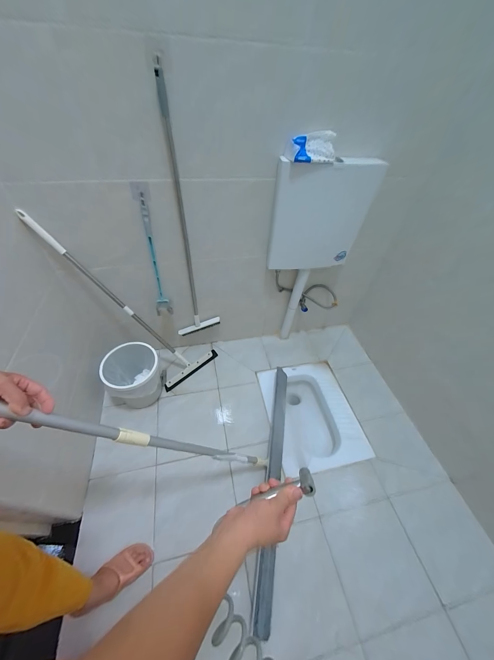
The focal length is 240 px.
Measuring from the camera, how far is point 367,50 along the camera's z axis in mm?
619

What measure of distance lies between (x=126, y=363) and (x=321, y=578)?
3.626 ft

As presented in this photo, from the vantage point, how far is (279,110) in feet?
2.843

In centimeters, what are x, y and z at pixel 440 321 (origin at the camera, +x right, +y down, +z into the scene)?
(82.4, -3.4, 101.6)

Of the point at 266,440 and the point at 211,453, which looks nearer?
the point at 211,453

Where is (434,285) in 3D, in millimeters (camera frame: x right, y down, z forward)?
(761, -182, 968)

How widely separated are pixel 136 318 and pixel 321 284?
90.2 cm

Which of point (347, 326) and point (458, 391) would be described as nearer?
point (458, 391)

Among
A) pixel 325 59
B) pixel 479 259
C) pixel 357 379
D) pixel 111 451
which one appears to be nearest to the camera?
pixel 325 59

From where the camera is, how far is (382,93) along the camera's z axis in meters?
0.744

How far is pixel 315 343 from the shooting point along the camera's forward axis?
135.6 centimetres

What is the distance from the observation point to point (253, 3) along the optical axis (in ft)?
1.516

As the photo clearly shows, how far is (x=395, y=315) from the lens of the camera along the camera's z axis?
1.130 metres

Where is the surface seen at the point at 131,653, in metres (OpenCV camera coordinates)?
(-0.098, 0.273, 0.202)

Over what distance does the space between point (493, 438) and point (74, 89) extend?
177.5 cm

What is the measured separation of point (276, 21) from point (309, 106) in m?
0.374

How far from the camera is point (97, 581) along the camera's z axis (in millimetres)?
696

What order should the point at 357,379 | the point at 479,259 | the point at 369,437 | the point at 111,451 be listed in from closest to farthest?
the point at 479,259 → the point at 111,451 → the point at 369,437 → the point at 357,379

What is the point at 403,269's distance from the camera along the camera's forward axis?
99.6 cm

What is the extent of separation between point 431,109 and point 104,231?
3.616 feet

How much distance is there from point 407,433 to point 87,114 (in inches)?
65.68

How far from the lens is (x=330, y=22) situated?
1.746 ft

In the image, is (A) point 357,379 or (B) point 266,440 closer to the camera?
(B) point 266,440
